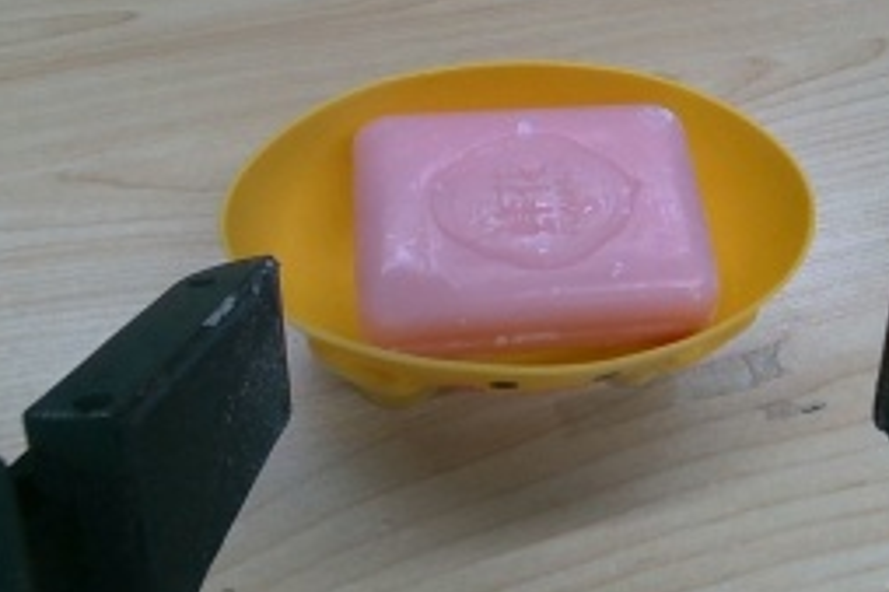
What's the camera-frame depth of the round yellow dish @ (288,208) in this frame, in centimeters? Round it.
17 centimeters

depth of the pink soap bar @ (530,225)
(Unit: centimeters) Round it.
16 centimeters

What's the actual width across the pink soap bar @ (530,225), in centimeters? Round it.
7 centimeters

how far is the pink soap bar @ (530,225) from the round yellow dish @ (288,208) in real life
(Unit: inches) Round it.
2 inches

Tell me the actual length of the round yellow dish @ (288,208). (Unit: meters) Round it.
0.13 meters

